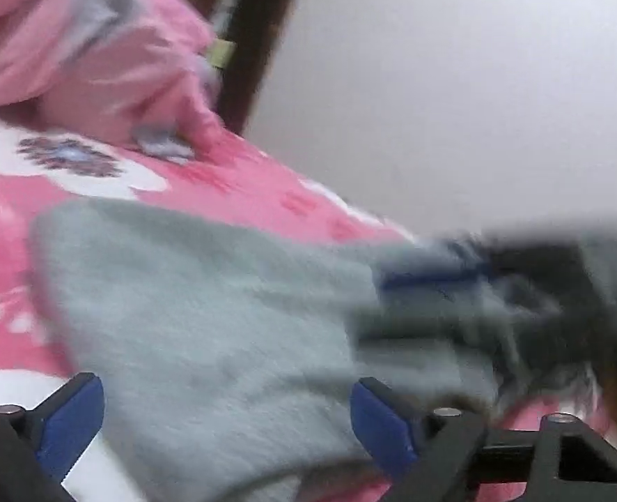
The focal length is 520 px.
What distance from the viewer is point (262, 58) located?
2.407 metres

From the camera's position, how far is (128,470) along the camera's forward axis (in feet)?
0.556

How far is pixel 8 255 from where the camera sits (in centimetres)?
28.8

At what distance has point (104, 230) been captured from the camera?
0.275m

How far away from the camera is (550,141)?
146.9 centimetres

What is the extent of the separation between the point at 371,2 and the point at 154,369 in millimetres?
2083

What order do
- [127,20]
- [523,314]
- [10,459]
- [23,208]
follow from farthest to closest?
[127,20] > [23,208] > [523,314] > [10,459]

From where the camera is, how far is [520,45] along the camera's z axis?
153.6 cm

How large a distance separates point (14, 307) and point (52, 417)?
17.3 cm

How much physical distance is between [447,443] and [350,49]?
83.71 inches

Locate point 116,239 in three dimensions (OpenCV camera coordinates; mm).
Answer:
(-107, -7, 277)

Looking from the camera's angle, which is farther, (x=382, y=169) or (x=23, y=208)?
(x=382, y=169)

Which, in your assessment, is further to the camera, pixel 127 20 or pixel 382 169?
pixel 382 169

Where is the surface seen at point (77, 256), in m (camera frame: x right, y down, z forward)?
(-0.118, 0.002, 0.248)

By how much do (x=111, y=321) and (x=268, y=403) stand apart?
0.081 meters

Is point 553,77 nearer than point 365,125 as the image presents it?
Yes

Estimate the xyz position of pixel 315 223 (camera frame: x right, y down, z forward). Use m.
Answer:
(0.009, -0.038, 0.721)

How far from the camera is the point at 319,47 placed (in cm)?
213.8

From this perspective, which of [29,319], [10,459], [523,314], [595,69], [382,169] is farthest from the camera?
[382,169]

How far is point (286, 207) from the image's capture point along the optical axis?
0.740 metres

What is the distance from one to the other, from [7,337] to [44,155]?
1.174ft

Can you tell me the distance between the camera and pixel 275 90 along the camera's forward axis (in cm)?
232.0

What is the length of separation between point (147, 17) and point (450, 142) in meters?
1.296
